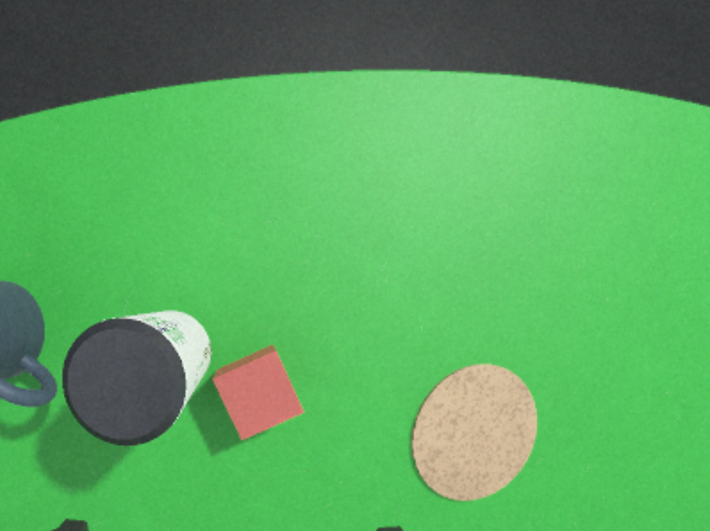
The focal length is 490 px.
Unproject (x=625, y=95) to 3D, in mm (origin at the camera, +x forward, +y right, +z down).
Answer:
(397, 257, -162)

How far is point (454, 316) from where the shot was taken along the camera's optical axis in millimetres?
343

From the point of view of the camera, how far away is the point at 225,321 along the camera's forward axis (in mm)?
309

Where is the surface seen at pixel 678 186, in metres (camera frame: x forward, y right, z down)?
(0.405, 0.317, -0.084)

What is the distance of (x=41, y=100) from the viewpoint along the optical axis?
1.046 meters

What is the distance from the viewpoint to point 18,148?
0.936 feet

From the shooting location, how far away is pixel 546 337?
359 millimetres

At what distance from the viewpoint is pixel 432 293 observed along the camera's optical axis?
34.0 centimetres

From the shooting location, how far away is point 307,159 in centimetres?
32.8

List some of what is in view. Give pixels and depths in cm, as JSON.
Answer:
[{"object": "block", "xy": [257, 392], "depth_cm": 27.1}, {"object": "coaster", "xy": [473, 432], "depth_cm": 33.7}, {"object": "can", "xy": [134, 375], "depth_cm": 17.1}]

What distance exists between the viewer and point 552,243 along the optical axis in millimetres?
365
